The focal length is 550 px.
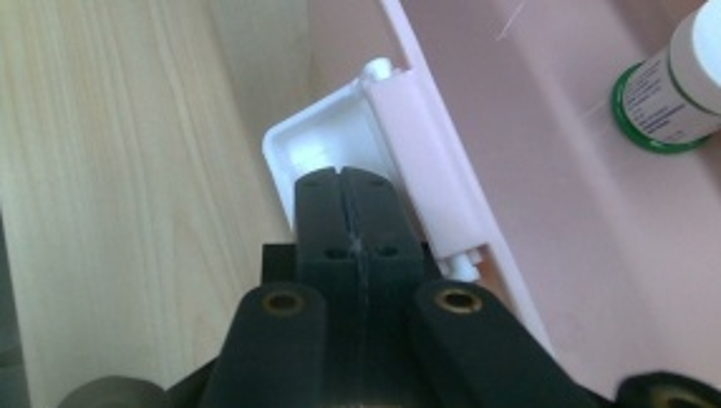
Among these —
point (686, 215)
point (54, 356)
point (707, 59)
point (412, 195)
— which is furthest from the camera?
point (686, 215)

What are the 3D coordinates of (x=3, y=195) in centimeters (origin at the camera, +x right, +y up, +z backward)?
(-15.1, 0.3, -21.4)

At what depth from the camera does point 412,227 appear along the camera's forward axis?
89 mm

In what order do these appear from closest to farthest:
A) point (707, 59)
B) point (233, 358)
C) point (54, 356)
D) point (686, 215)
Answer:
point (233, 358), point (707, 59), point (54, 356), point (686, 215)

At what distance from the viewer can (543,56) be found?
23.8 centimetres

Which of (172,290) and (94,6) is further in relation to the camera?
(94,6)

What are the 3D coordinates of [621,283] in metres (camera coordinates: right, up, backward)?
(0.097, -0.030, -0.220)

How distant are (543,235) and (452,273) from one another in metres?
0.148

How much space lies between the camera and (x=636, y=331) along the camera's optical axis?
0.712 ft

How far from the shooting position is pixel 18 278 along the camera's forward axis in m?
0.207

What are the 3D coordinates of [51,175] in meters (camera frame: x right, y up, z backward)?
(-0.131, 0.012, -0.217)

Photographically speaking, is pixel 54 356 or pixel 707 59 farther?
pixel 54 356

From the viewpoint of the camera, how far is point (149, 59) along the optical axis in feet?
0.756

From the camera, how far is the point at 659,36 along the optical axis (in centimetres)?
24.2

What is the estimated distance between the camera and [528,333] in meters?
0.070

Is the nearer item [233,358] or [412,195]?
[233,358]

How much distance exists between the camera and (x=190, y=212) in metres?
0.218

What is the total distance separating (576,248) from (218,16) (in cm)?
17.7

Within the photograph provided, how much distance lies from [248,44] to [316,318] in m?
0.189

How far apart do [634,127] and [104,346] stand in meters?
0.225

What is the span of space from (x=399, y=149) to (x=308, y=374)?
39 millimetres

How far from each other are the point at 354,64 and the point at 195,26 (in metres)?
0.114

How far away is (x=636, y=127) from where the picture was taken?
227 mm
